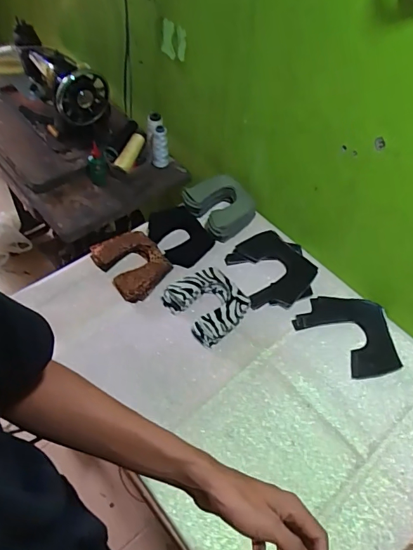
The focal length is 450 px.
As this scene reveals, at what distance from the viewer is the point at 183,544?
26.67 inches

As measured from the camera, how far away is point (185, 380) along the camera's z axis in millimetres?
838

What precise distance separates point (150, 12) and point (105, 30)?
0.211m

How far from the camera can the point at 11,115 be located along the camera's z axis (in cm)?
120.8

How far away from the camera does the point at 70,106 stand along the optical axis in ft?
3.368

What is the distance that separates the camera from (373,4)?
0.621 meters

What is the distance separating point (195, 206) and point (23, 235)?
960 mm

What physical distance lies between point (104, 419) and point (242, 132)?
749mm

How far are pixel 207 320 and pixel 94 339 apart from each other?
0.226 meters

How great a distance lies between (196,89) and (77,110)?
0.288 meters

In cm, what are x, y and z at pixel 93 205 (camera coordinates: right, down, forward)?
(-28.0, -17.3, 110.7)

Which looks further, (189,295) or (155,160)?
(155,160)

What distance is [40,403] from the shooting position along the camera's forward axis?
0.439 m

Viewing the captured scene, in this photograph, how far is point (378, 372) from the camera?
2.874 ft

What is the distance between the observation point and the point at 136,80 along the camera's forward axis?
3.946 feet

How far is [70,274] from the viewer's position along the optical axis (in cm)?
94.9

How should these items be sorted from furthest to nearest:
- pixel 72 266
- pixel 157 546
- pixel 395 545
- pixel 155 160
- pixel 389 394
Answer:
pixel 157 546, pixel 155 160, pixel 72 266, pixel 389 394, pixel 395 545

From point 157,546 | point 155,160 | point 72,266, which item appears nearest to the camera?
point 72,266

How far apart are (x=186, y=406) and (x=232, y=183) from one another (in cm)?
53.8

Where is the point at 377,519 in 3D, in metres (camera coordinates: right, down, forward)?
(0.277, 0.397, 0.725)

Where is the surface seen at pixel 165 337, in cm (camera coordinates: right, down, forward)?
(-8.3, 12.6, 89.4)

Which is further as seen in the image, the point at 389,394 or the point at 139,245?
the point at 139,245

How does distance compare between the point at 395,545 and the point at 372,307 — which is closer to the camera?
the point at 395,545
